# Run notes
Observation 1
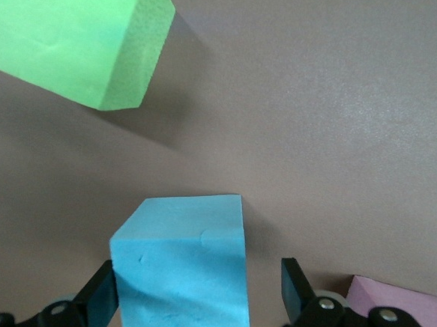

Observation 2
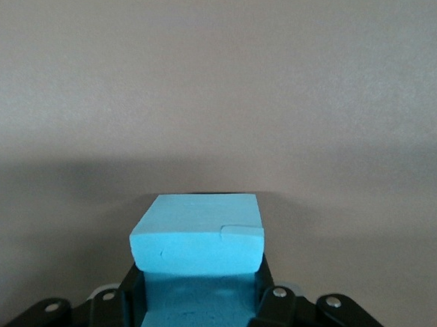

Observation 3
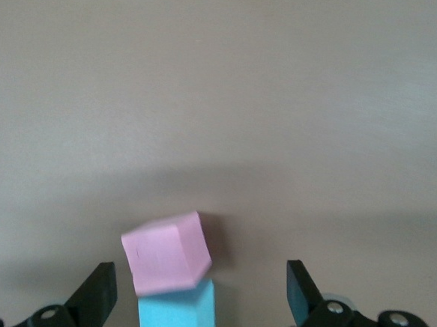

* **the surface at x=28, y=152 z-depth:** 0.38 metres
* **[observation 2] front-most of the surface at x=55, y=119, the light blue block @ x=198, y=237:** the light blue block @ x=198, y=237
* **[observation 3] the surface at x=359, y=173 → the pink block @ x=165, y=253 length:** 0.20 metres
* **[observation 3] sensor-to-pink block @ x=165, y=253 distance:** 0.27 metres
